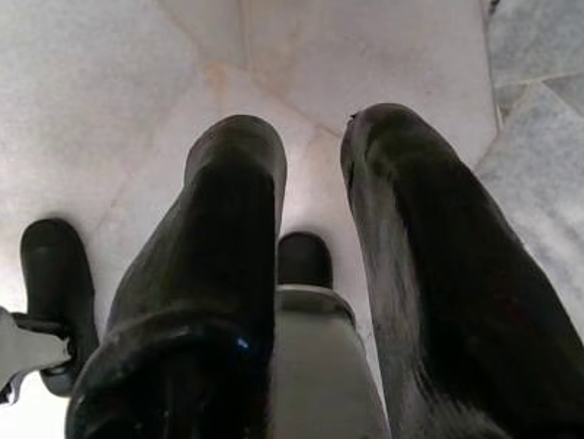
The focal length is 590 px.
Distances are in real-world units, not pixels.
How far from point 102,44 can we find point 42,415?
431 mm

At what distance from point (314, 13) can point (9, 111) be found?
0.361 metres

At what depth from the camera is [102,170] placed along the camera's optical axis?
2.156ft

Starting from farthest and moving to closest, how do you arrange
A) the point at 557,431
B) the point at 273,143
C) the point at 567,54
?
1. the point at 567,54
2. the point at 273,143
3. the point at 557,431

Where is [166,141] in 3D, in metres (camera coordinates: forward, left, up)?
(0.652, 0.141, 0.087)

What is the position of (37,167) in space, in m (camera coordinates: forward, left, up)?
(0.660, 0.289, 0.058)

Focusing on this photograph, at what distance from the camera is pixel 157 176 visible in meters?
0.656

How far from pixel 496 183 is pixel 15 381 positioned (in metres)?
0.512

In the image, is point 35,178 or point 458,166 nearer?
point 458,166

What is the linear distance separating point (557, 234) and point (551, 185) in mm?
56

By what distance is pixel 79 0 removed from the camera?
0.643m

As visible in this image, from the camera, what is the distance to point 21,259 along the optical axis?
66.2cm

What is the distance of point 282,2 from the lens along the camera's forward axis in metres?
0.634

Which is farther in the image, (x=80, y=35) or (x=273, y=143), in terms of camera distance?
(x=80, y=35)

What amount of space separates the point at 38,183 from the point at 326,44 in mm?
360

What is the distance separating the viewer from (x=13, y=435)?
694mm

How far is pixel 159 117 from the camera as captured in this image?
0.650m

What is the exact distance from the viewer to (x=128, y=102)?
2.133 feet

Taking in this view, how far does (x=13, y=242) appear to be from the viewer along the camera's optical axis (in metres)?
0.669

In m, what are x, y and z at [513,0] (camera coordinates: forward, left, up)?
(0.627, -0.244, 0.240)

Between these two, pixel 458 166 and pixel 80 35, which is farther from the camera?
pixel 80 35

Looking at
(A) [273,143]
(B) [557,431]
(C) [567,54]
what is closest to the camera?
(B) [557,431]

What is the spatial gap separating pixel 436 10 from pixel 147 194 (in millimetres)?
380
